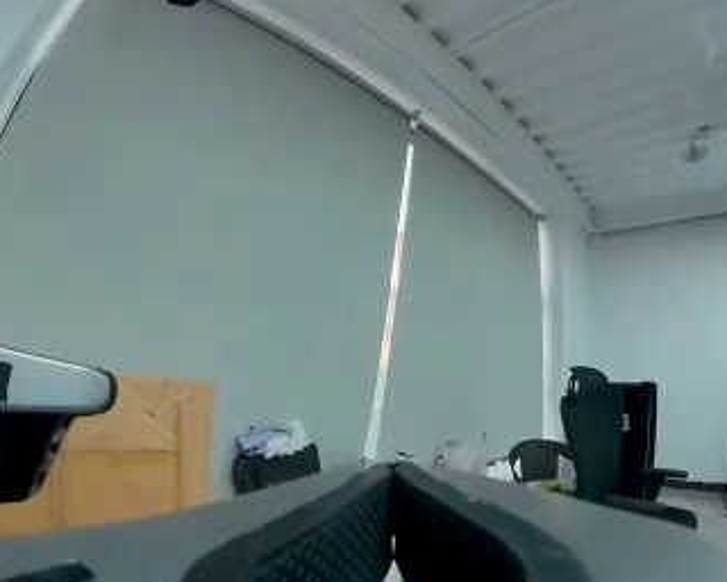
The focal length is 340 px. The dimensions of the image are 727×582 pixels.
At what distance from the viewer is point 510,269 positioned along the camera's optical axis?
7.980 feet

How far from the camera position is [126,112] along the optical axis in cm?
101.6

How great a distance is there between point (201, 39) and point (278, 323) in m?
1.226

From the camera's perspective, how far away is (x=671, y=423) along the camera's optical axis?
7.524 ft

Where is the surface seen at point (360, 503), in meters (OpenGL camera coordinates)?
(-0.002, -0.060, -0.088)

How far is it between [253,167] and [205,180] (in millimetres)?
207

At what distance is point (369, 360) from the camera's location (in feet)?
5.287

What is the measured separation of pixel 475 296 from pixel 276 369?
1.376 meters

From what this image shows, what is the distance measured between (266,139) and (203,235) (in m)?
0.498

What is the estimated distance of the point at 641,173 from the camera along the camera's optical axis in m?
2.403

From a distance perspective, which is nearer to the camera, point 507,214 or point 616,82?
point 616,82

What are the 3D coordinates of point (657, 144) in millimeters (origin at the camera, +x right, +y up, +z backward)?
(2242, 1159, -2000)

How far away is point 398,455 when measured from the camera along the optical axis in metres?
1.657

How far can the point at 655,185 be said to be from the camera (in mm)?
2488

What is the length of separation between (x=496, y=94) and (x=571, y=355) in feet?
7.117

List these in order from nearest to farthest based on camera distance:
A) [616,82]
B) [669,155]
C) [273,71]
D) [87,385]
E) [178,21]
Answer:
[87,385] → [178,21] → [273,71] → [616,82] → [669,155]

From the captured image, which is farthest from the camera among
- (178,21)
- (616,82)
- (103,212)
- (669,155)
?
(669,155)

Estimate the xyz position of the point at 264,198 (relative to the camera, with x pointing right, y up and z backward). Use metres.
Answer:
(-0.399, 0.369, -1.344)

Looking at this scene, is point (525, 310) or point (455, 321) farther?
point (525, 310)

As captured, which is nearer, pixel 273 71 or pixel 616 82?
pixel 273 71

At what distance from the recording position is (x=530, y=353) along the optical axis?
8.229 feet

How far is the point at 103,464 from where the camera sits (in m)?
0.704

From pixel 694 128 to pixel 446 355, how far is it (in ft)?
8.058
